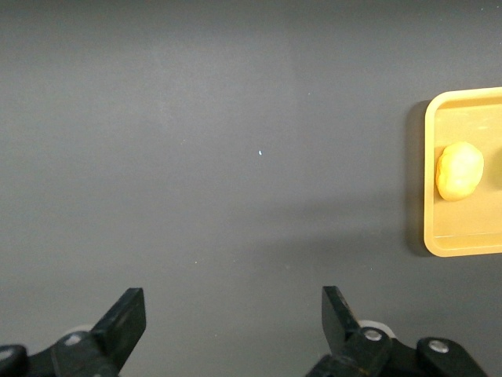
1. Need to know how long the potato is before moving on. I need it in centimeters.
9.0 centimeters.
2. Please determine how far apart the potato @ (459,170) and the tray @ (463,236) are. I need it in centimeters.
13.7 centimeters.
